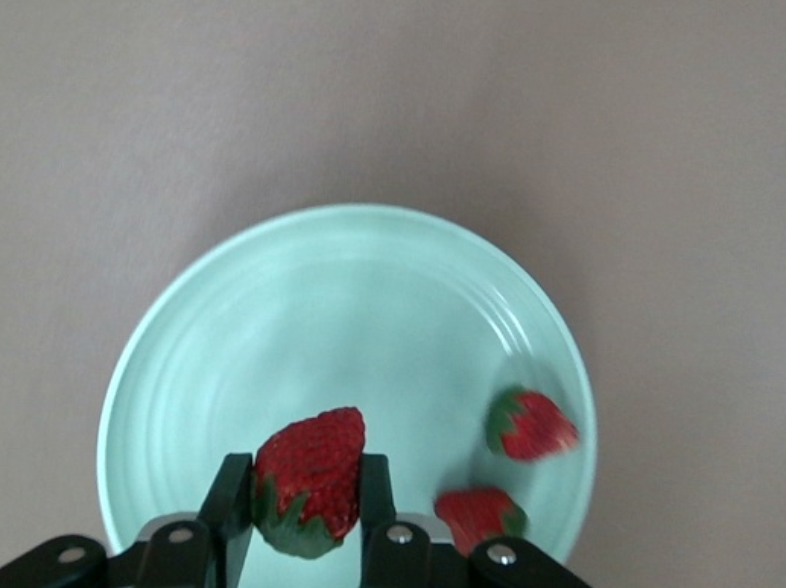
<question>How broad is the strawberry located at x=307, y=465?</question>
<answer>2.6 cm</answer>
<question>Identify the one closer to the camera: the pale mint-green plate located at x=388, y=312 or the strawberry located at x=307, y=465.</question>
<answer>the strawberry</answer>
